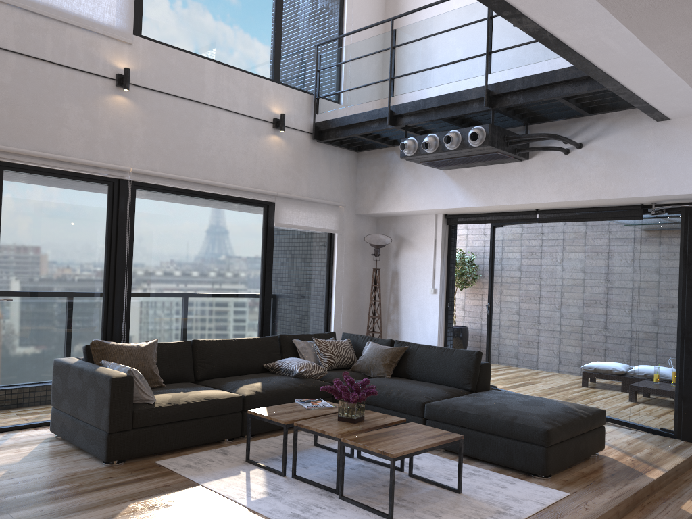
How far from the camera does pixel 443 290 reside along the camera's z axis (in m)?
6.87

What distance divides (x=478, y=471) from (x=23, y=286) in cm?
367

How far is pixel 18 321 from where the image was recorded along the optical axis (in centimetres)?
464

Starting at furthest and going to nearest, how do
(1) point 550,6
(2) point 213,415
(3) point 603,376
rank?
(3) point 603,376 → (2) point 213,415 → (1) point 550,6

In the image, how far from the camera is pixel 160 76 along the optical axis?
537 centimetres

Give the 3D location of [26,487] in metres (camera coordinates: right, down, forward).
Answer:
(-1.84, 1.26, 3.44)

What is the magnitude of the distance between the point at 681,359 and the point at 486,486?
2550 millimetres

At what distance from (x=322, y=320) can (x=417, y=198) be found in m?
1.78

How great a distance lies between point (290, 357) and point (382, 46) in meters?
3.24

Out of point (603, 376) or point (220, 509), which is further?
point (603, 376)

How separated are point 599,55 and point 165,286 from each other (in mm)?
4002

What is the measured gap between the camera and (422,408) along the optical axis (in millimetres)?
4636

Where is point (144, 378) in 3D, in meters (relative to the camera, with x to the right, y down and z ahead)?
(-1.52, 0.83, 4.54)

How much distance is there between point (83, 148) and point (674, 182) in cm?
479

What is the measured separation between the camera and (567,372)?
6.28m

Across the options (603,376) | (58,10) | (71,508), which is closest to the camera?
(71,508)

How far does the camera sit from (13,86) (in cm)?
451

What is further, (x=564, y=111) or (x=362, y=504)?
(x=564, y=111)

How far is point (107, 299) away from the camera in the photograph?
513 cm

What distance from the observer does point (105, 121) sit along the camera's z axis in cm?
501

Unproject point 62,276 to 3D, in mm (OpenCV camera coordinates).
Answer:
(-2305, 60, 4873)

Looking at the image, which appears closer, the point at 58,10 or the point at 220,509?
the point at 220,509

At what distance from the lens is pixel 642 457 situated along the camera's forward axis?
4.57 m
